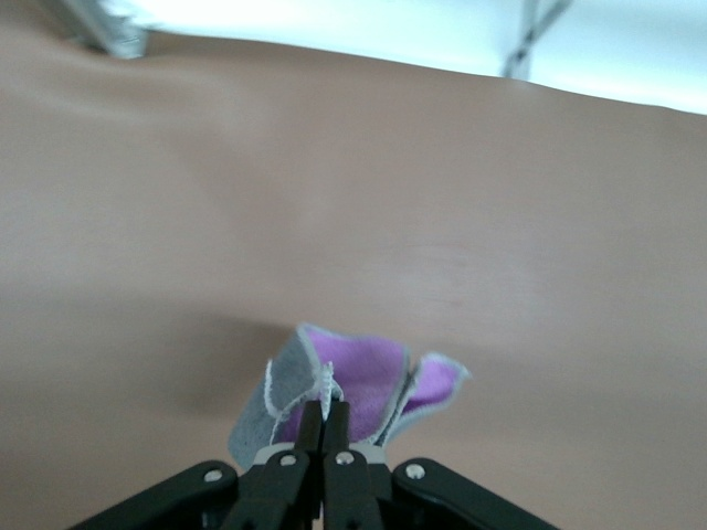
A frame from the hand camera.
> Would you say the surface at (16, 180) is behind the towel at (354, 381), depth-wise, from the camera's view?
Yes
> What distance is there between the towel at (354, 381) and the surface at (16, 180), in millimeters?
499 mm
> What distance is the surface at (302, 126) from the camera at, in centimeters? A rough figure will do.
50 cm
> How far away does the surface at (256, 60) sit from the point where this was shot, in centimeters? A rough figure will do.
50 cm
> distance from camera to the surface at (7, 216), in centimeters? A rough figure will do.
47 cm
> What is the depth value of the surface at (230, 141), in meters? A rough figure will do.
0.49 m
